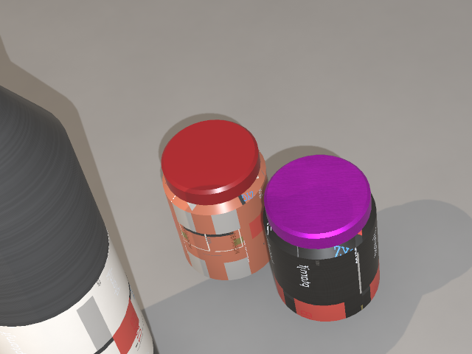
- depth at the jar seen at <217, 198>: 60.7 cm
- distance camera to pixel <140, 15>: 88.2 cm
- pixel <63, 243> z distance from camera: 46.7 cm
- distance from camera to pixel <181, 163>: 62.1 cm
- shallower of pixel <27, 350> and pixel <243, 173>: pixel <27, 350>
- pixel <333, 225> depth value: 57.5 cm
